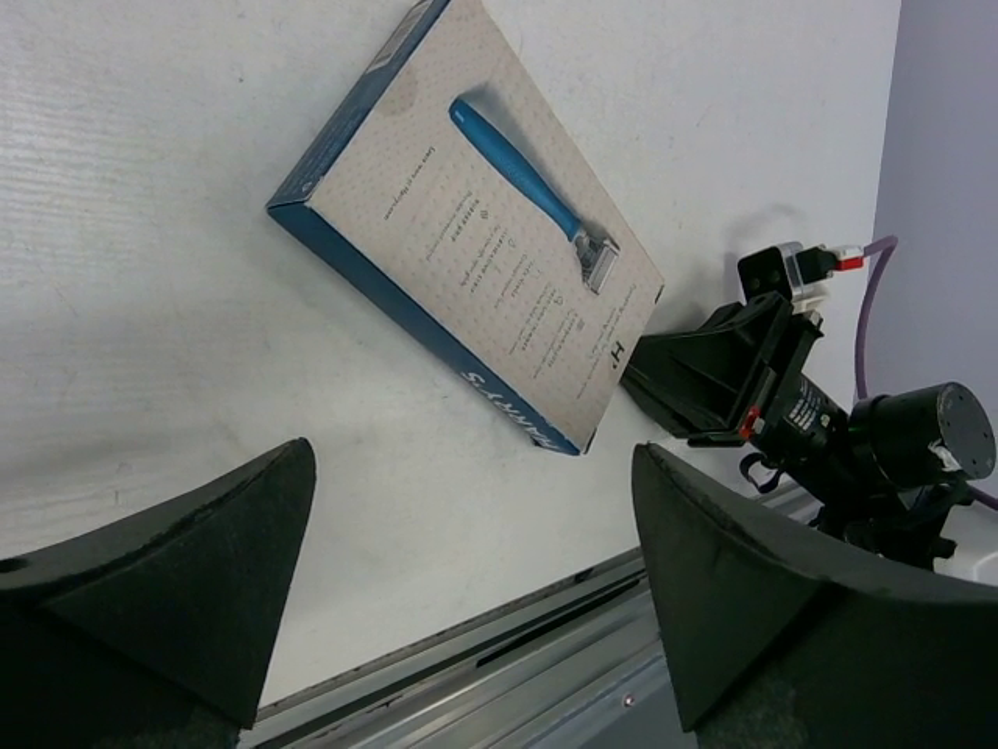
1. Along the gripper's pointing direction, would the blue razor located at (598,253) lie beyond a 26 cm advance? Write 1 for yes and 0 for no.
0
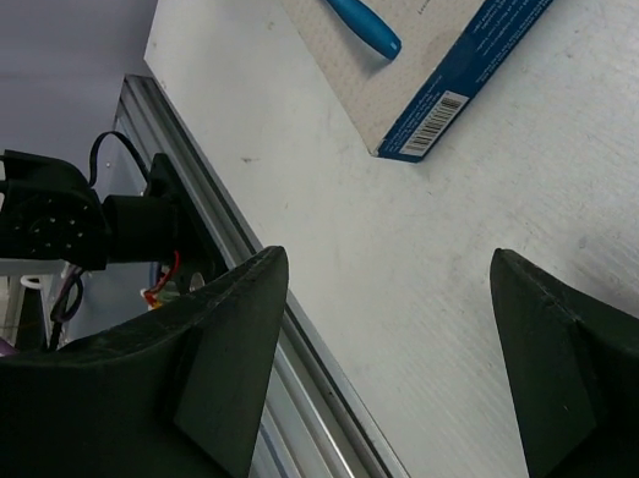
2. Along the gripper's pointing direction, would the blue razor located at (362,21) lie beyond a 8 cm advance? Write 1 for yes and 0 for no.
1
